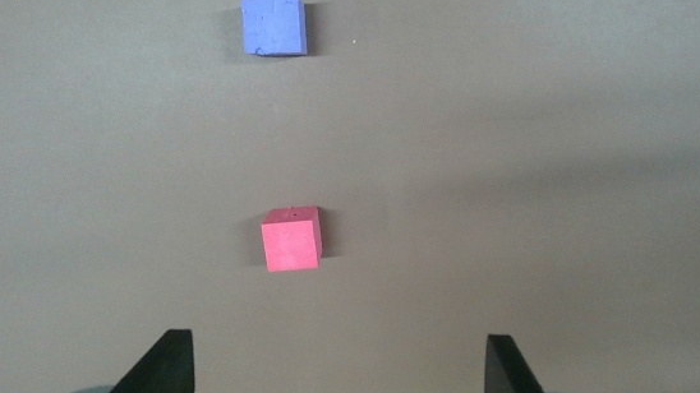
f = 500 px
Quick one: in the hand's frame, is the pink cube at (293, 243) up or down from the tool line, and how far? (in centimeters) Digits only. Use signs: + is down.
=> 5.2
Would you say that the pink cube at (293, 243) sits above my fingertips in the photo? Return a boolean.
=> True
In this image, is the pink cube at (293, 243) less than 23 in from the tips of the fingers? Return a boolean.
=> True
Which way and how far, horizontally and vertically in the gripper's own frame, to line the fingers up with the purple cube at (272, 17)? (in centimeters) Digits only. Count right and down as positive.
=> -9.5, -19.7
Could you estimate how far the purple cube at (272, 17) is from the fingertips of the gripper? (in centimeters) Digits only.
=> 43.6
